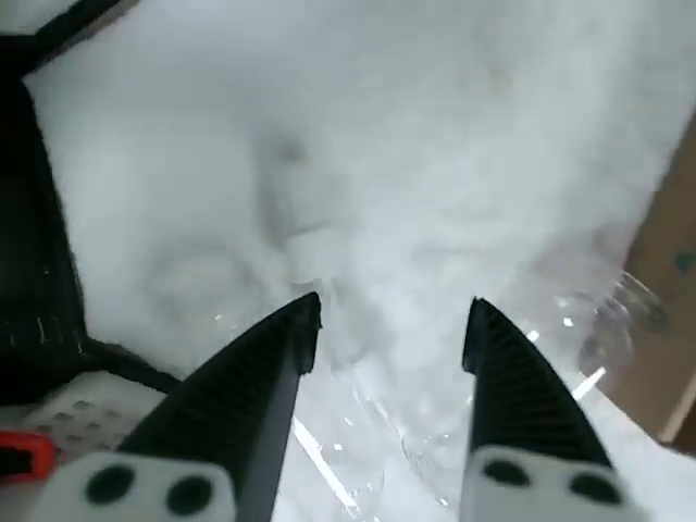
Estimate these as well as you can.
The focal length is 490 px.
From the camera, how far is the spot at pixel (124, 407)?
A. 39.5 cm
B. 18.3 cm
B
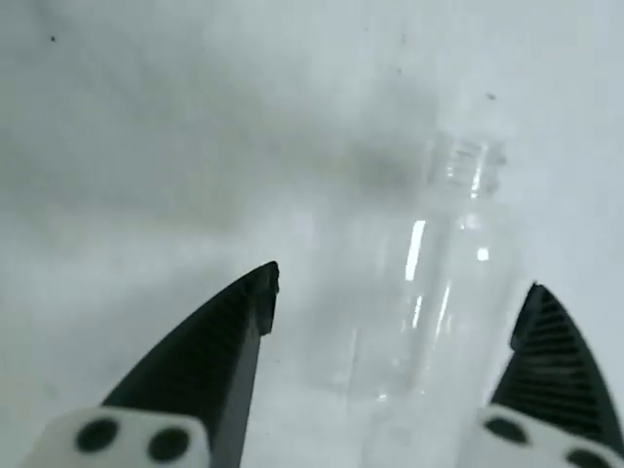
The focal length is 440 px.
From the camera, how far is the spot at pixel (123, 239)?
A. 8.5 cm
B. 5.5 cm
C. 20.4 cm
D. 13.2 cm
D
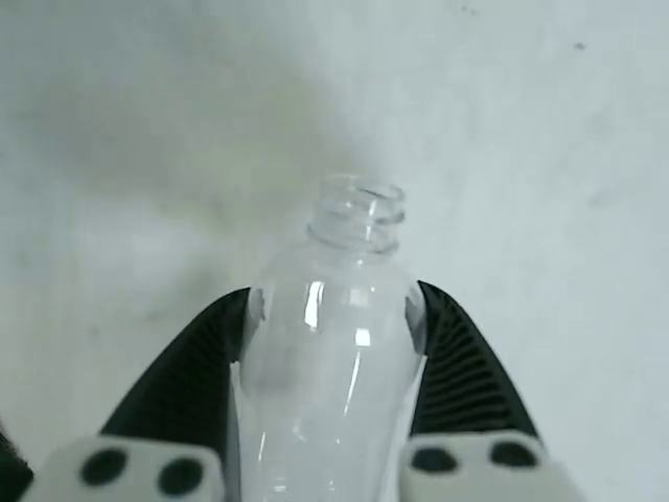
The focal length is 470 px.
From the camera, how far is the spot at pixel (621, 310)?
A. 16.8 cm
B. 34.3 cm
A
